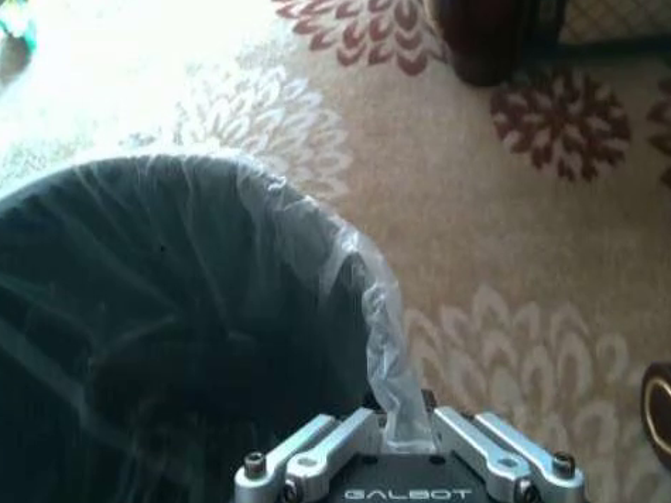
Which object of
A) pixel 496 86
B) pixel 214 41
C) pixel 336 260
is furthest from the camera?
pixel 214 41

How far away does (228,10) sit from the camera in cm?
94.9

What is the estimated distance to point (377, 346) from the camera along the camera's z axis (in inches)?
6.77

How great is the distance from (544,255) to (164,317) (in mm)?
482

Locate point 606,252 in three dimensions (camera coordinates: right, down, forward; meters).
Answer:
(0.346, 0.001, 0.561)

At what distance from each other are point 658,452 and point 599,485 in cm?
6.7

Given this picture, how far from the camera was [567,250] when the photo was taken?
56.9cm

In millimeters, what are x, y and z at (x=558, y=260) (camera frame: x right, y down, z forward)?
(284, 9, 564)

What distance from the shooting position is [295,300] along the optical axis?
22.3cm

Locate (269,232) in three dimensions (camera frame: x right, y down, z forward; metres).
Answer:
(-0.030, -0.007, 0.216)

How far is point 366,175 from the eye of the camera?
674 millimetres

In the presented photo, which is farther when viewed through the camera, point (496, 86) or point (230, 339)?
point (496, 86)

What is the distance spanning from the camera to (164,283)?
0.24 meters

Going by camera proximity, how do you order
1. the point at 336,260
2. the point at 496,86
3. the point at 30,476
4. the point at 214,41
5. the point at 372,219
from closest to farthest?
the point at 336,260 → the point at 30,476 → the point at 372,219 → the point at 496,86 → the point at 214,41

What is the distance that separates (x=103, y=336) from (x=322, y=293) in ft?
0.38

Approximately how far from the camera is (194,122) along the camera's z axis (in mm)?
779

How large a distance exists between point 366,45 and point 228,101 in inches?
10.20

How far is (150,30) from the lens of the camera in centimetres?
94.3

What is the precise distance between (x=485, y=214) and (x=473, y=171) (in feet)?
0.21

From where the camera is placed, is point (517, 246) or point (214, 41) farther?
point (214, 41)

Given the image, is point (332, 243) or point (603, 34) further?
point (603, 34)

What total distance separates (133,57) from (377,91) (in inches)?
18.69

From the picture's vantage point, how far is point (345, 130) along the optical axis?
730 mm
